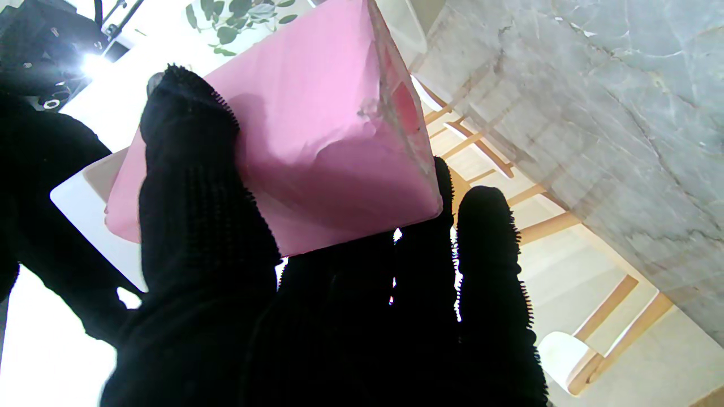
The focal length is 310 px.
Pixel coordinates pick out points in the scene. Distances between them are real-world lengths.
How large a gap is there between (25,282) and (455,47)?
40.14 inches

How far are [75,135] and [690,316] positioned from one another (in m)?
0.53

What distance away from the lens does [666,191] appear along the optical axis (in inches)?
7.99

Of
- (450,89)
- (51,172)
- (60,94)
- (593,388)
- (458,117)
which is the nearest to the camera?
(51,172)

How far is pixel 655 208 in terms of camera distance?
0.742 feet

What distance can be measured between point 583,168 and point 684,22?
0.587ft

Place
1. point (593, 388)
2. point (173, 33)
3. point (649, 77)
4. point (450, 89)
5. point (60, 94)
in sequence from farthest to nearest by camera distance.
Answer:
point (173, 33) > point (450, 89) > point (593, 388) > point (60, 94) > point (649, 77)

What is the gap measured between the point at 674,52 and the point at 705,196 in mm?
97

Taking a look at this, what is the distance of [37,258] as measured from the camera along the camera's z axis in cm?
16.7

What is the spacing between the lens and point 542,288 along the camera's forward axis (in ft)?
1.14

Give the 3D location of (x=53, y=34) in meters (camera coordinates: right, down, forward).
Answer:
(-0.164, -0.095, 0.165)

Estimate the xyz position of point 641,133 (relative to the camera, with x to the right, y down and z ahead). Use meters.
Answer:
(0.176, -0.046, 0.187)

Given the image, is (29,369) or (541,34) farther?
(29,369)

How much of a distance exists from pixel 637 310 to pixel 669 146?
226 millimetres

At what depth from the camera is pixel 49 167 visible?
17.8 centimetres

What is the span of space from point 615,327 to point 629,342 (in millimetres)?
16

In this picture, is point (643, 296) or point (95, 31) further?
point (643, 296)

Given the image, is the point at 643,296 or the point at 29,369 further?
the point at 29,369

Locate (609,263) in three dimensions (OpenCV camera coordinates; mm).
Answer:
(286, 62, 342)

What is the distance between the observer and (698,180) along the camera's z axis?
171 millimetres

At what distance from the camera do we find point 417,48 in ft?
0.99

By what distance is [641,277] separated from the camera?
325 mm

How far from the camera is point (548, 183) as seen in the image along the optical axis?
38.2 cm
